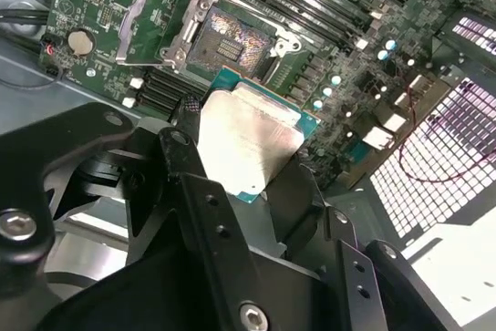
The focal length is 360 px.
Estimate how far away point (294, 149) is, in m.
0.146
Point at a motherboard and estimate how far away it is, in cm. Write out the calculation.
Pixel: (331, 25)
Edges: (45, 66), (444, 66)
Span in the image = 444 − 45 = 399 px
Actual span ≈ 33.6 cm
Distance = focal length × actual span / span in the image = 360 × 33.6 / 399 = 30.3 cm
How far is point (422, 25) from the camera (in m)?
0.286
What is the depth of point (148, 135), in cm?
11.2
